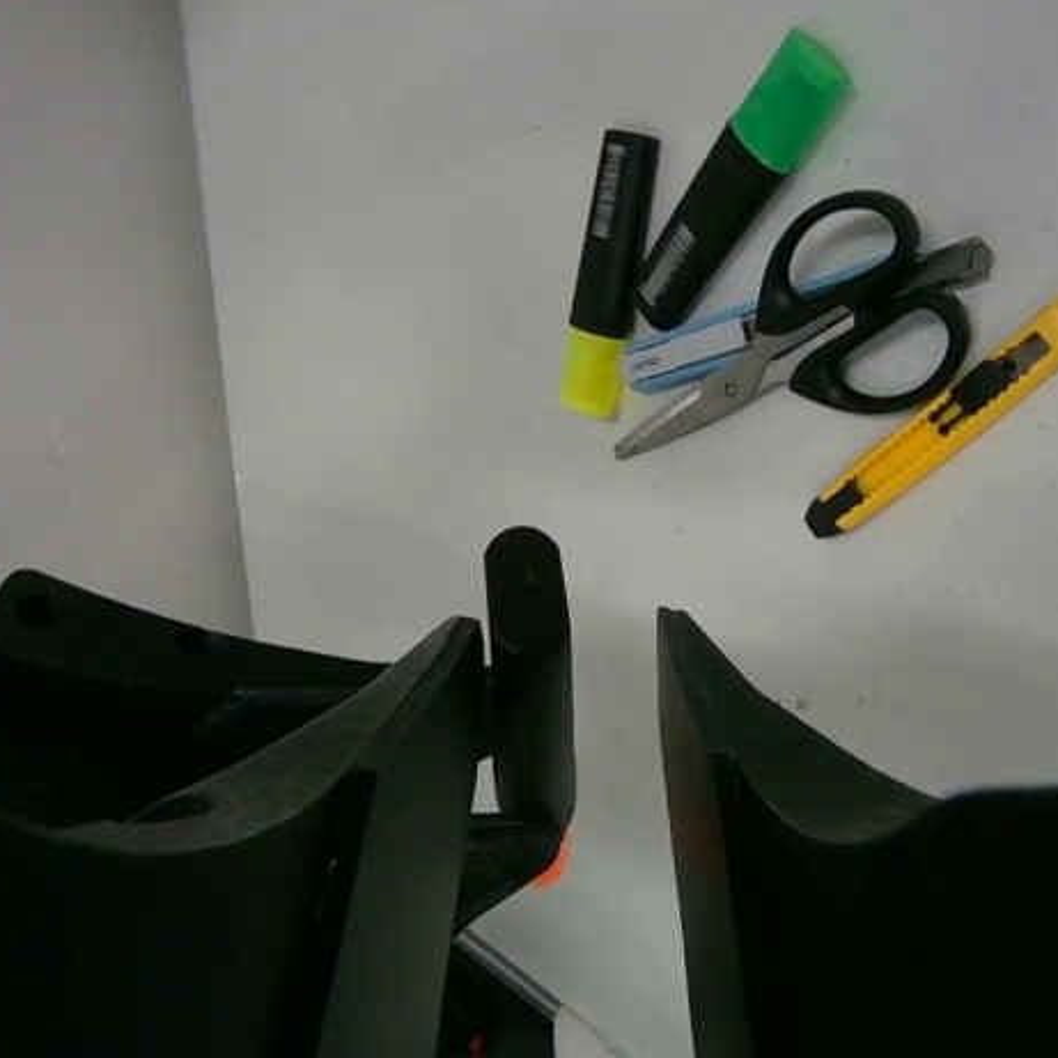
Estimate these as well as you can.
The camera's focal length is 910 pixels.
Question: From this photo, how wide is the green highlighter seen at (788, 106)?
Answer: approx. 23 millimeters

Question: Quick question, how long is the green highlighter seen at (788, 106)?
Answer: approx. 104 millimeters

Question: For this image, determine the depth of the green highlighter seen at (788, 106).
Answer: approx. 264 millimeters

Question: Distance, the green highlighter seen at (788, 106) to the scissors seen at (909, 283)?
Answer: approx. 65 millimeters

